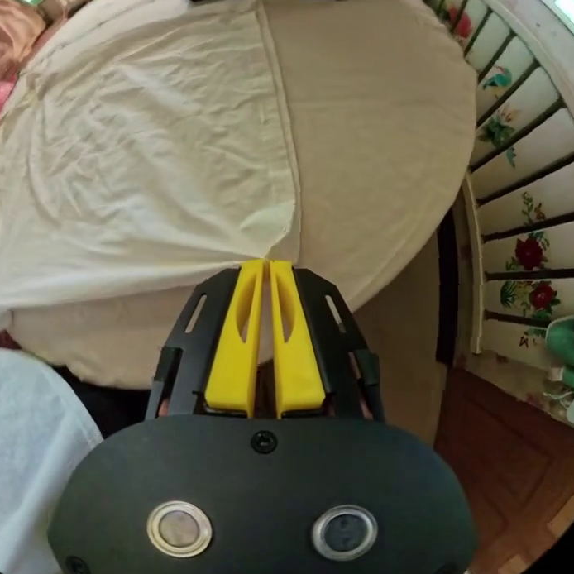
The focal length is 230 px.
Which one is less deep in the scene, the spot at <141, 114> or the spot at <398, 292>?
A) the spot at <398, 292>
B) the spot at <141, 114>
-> B)
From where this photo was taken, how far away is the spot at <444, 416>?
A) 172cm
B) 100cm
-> B)
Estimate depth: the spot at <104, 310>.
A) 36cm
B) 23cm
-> B)
